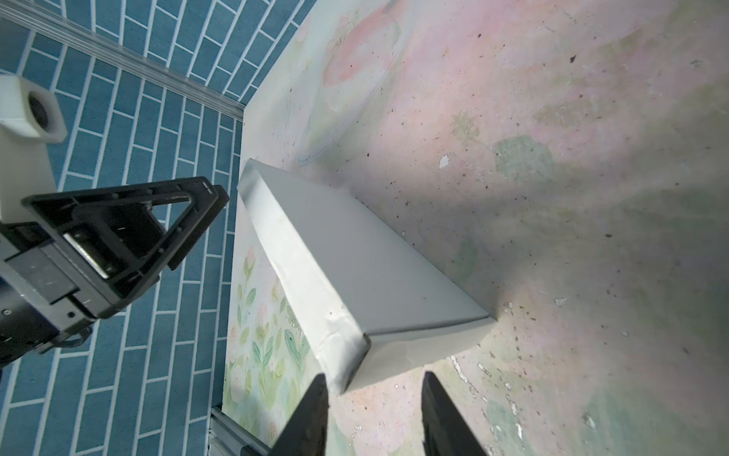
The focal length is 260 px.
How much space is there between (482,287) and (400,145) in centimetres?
16.1

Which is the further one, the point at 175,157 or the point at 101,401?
the point at 175,157

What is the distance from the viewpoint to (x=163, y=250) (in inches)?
6.31

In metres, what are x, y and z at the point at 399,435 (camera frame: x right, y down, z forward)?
(0.026, 0.167, 0.233)

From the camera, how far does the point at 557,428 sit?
156 mm

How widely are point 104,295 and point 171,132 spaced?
0.67m

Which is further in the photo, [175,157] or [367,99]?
[175,157]

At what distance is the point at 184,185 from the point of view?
6.59 inches

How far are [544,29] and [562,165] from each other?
103 millimetres

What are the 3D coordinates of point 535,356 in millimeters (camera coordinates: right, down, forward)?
(108, 72, 169)

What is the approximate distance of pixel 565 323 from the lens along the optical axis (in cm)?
16.0

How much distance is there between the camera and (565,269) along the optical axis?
0.538 feet

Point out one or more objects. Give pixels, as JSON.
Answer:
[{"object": "paper box", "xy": [355, 268]}]

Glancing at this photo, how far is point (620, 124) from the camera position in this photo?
6.09 inches

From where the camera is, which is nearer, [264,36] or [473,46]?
[473,46]

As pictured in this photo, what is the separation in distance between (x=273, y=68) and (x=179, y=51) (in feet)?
0.73

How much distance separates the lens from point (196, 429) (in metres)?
0.56

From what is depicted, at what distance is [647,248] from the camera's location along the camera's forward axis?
0.14 meters
